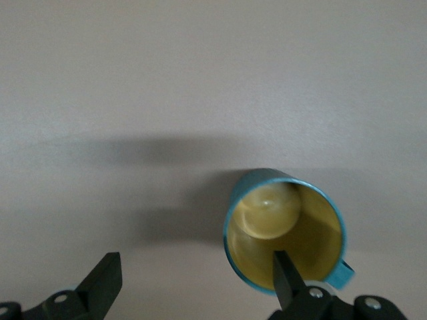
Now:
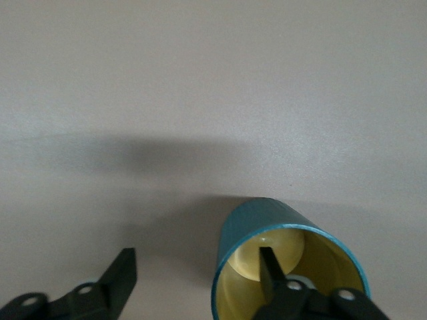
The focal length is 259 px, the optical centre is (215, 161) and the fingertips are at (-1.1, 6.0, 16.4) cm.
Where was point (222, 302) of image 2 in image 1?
[238, 259]
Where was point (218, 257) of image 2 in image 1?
[228, 222]
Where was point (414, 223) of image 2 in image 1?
[395, 178]
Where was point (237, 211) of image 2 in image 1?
[240, 182]
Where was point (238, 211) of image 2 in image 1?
[241, 181]
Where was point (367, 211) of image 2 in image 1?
[353, 171]
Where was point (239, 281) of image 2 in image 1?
[249, 240]
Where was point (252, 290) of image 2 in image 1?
[261, 246]
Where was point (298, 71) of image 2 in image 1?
[282, 56]
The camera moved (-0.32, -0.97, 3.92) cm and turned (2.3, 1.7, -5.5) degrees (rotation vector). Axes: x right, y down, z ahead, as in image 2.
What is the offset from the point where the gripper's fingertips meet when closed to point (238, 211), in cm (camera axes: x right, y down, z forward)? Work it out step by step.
Match in image 1: (241, 181)
Lens distortion: small
Without the rotation = (241, 181) rotated by (-2.3, -1.7, 5.5) degrees = (231, 193)
Disparity in y = 193 - 211 = -18 px
Pixels from centre = 193 - 161 = 32 px
Depth = (focal length * move down - pixels from centre * move ahead) / disparity = (259 * (-0.97) - 32 * 3.92) / (-18) = (-251.23 - 125.44) / (-18) = -376.67 / (-18) = 20.9 cm
Right of the camera = (x - centre x) * depth / focal length = (238 - 215) * 20.9 / 259 = 1.9 cm
Down from the camera = (y - centre y) * depth / focal length = (211 - 161) * 20.9 / 259 = 4.0 cm
From the fingertips = (right, down, depth) - fingertips = (1.9, 4.0, 20.9) - (-1.1, 6.0, 16.4) = (3.0, -2.0, 4.5) cm
Would the fingertips close on that exact spot? no
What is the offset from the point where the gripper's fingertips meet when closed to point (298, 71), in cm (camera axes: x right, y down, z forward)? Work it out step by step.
Match in image 1: (282, 56)
Lens distortion: small
Without the rotation = (282, 56) rotated by (-2.3, -1.7, 5.5) degrees = (282, 75)
Disparity in x = 282 - 298 = -16 px
Pixels from centre = 282 - 215 = 67 px
Depth = (focal length * move right - pixels from centre * move ahead) / disparity = (259 * (-0.32) - 67 * 3.92) / (-16) = (-82.88 - 262.64) / (-16) = -345.52 / (-16) = 21.6 cm
Right of the camera = (x - centre x) * depth / focal length = (298 - 215) * 21.6 / 259 = 6.9 cm
Down from the camera = (y - centre y) * depth / focal length = (71 - 161) * 21.6 / 259 = -7.5 cm
From the fingertips = (right, down, depth) - fingertips = (6.9, -7.5, 21.6) - (-1.1, 6.0, 16.4) = (8.0, -13.5, 5.2) cm
Would the fingertips close on that exact spot? no
